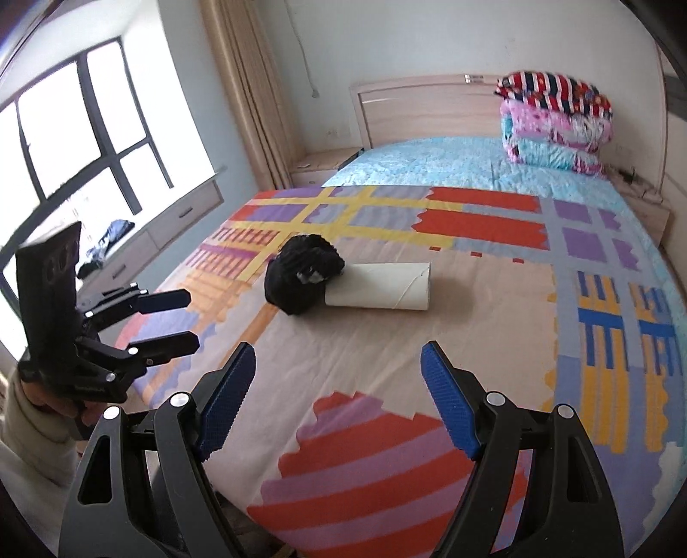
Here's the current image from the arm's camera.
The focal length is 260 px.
Depth of pixel <472, 141> from the viewer?
a: 12.3 inches
b: 33.1 inches
c: 20.2 inches
d: 54.2 inches
Answer: d
What's the depth to pixel <424, 498>?
a: 2.7 inches
b: 4.9 inches
c: 8.8 inches
d: 1.5 inches
Answer: b
Give the depth of pixel <287, 301> relative to the camera.
a: 10.1 inches
b: 6.7 inches
Answer: a
ok so pixel <275, 401> and pixel <211, 142>, which one is further away from the camera in this shot
a: pixel <275, 401>
b: pixel <211, 142>
Answer: b
Could you estimate how far pixel <487, 135> is from the camera?
a: 13.7 inches
b: 54.2 inches
c: 34.3 inches
d: 21.7 inches
Answer: b
i need the depth for pixel <251, 211>
a: 10.2 inches
b: 21.1 inches
Answer: b
